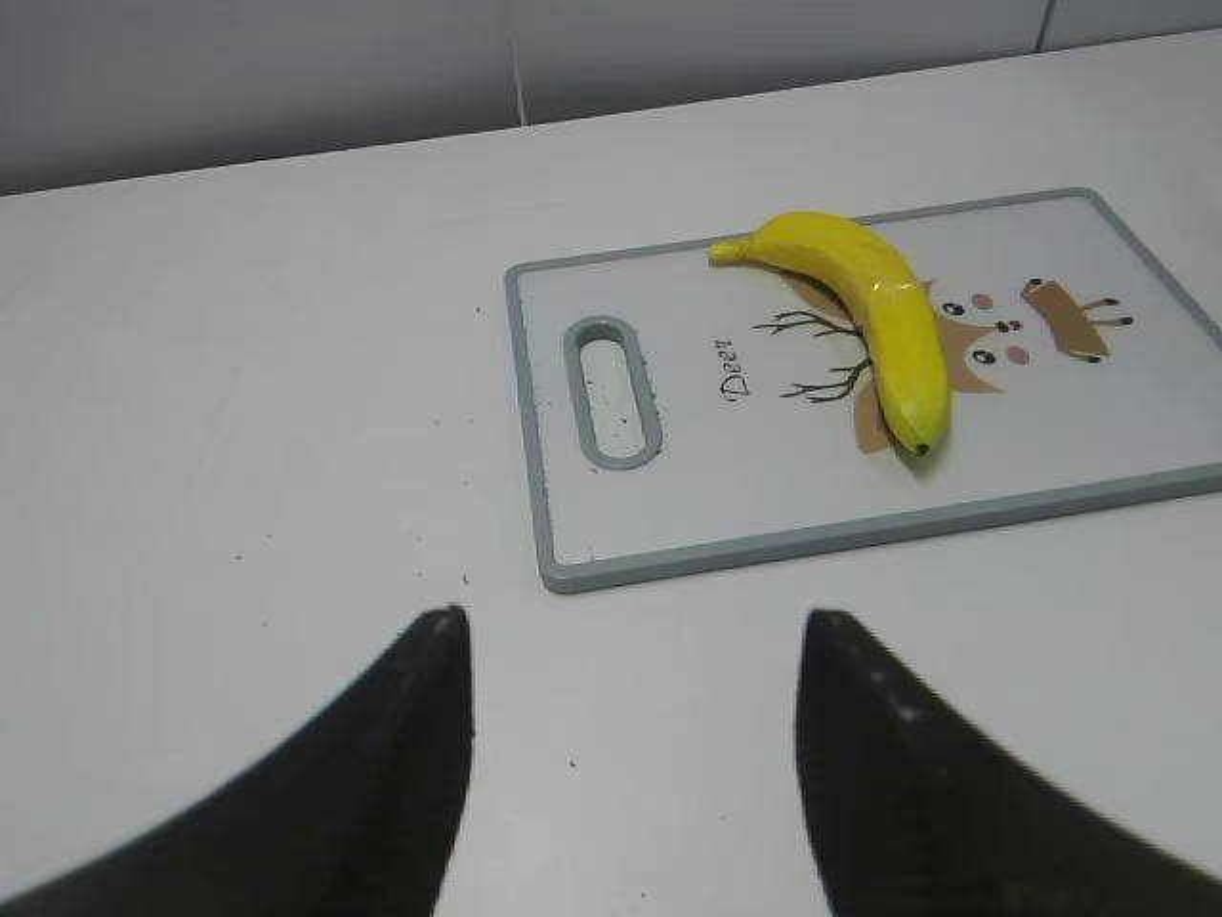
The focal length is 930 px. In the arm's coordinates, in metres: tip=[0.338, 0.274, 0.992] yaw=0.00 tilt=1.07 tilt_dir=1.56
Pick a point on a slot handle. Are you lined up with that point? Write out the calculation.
Slot handle: at (615, 386)
Going straight down, the gripper lands: below the image
Error right in the image: about 0.000 m
Error up in the image: about 0.291 m
Image right, in the arm's axes = (cos(yaw), sin(yaw)) = (cos(0.00), sin(0.00)) = (1.000, 0.000)
Image up, in the arm's axes = (-sin(yaw), cos(yaw)) = (0.000, 1.000)
Move = error right * image right + error up * image up = 0.000 * (1.000, 0.000) + 0.291 * (0.000, 1.000) = (0.000, 0.291) m
Goal = tip + move = (0.338, 0.274) + (0.000, 0.291) = (0.338, 0.565) m
Distance to move = sqrt(0.000^2 + 0.291^2) = 0.291 m
Lined up (within 0.02 m)? 0.291 >= 0.02, so no
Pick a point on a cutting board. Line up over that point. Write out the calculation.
Cutting board: at (554, 461)
Going straight down, the gripper lands: below the image
Error right in the image: about -0.030 m
Error up in the image: about 0.239 m
Image right, in the arm's axes = (cos(yaw), sin(yaw)) = (cos(0.00), sin(0.00)) = (1.000, 0.000)
Image up, in the arm's axes = (-sin(yaw), cos(yaw)) = (0.000, 1.000)
Move = error right * image right + error up * image up = -0.030 * (1.000, 0.000) + 0.239 * (0.000, 1.000) = (-0.030, 0.239) m
Goal = tip + move = (0.338, 0.274) + (-0.030, 0.239) = (0.308, 0.513) m
Distance to move = sqrt((-0.030)^2 + 0.239^2) = 0.241 m
Lined up before moving (within 0.02 m)? 0.241 >= 0.02, so no
